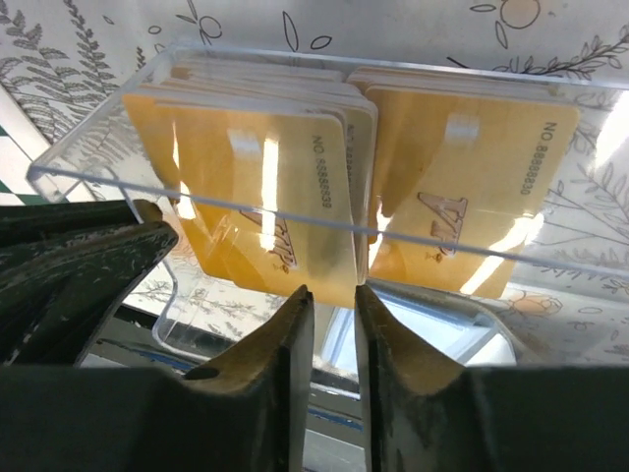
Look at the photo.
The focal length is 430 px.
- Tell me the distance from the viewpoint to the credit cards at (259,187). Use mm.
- The camera is separated from the credit cards at (259,187) by 126 mm.
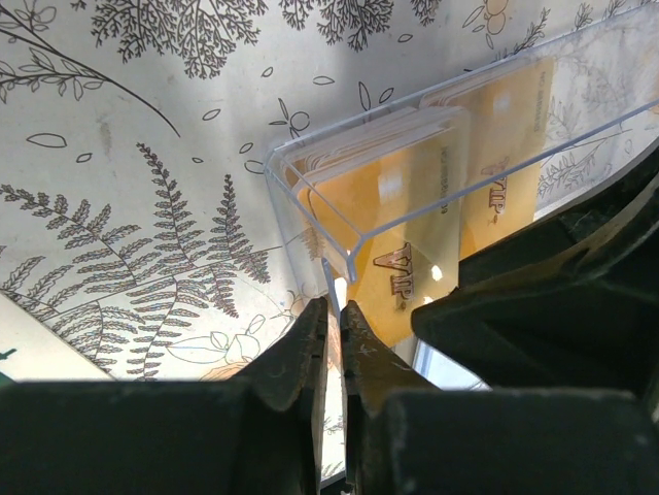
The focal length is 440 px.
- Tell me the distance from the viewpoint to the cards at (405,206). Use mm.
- The camera is separated from the cards at (405,206) by 153 mm.
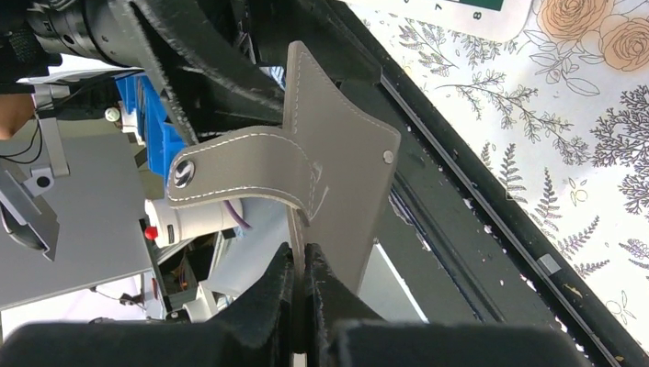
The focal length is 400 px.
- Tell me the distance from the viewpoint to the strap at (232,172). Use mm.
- The camera is separated from the strap at (232,172) by 115 mm.
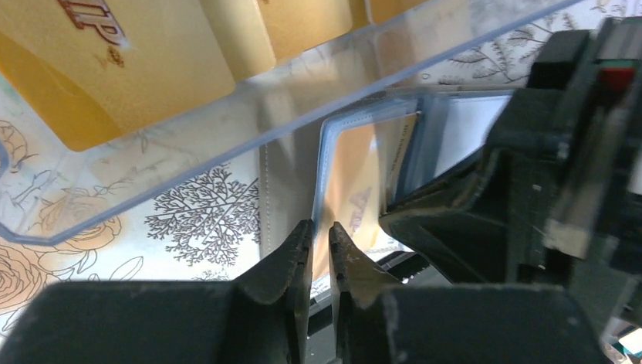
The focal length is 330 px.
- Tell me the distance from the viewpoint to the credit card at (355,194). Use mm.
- The camera is separated from the credit card at (355,194) by 171 mm.
